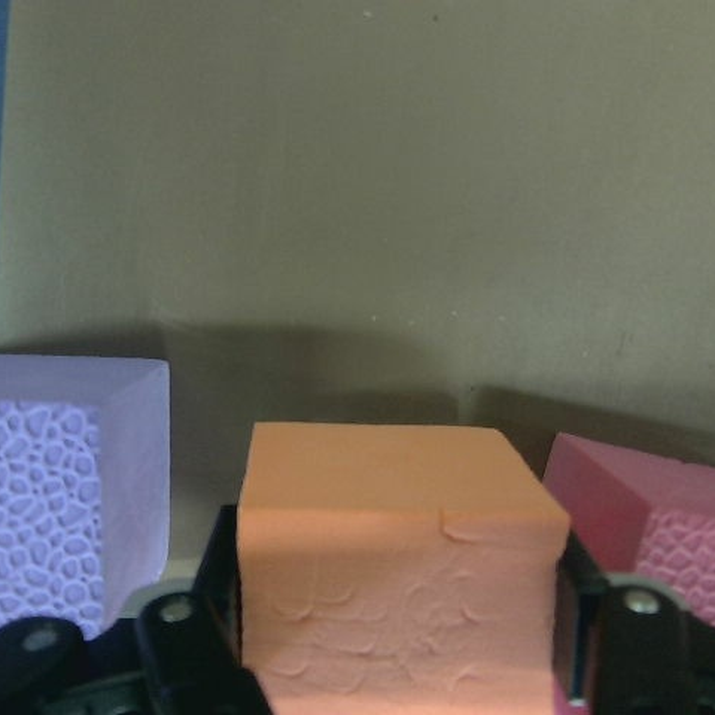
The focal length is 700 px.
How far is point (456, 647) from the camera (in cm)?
13.3
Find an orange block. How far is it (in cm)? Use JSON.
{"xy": [402, 547], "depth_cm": 12.8}
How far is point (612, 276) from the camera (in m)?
0.19
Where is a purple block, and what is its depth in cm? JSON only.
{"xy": [11, 472], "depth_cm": 13.1}
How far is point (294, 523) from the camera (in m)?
0.12
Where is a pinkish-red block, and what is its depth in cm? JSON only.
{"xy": [706, 529], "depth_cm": 14.1}
